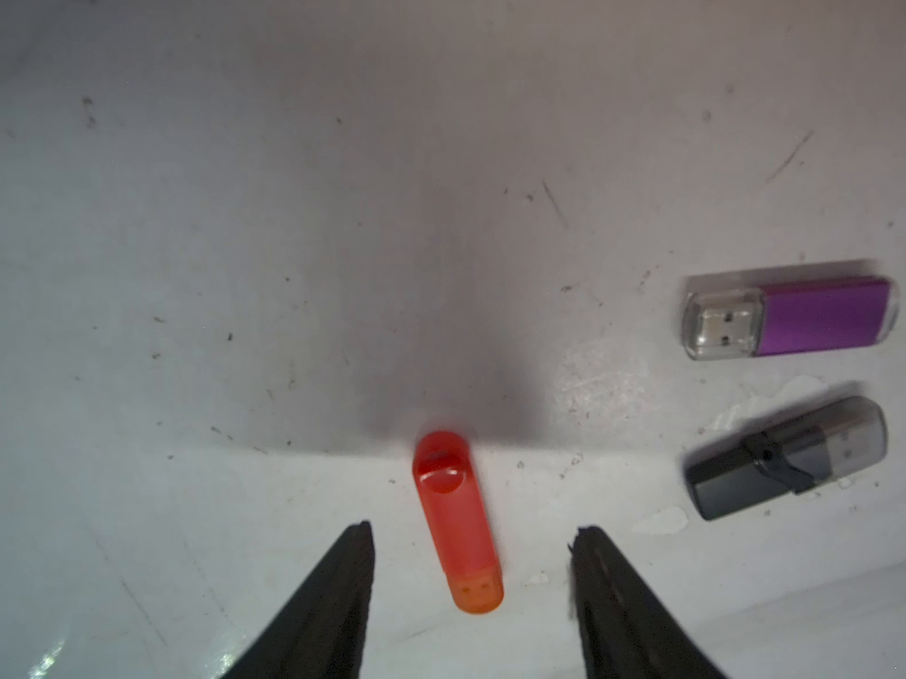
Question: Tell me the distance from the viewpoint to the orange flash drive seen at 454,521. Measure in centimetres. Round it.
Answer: Its depth is about 11 cm.

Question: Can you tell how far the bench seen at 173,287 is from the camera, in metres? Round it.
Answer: Roughly 0.10 m.

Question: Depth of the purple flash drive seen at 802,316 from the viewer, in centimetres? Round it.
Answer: 10 cm or so.

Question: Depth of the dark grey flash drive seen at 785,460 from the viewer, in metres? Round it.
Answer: Approximately 0.11 m.

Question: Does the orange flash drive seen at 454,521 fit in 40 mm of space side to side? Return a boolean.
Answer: True

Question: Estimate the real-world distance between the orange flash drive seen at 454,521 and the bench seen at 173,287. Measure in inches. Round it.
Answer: roughly 4 in

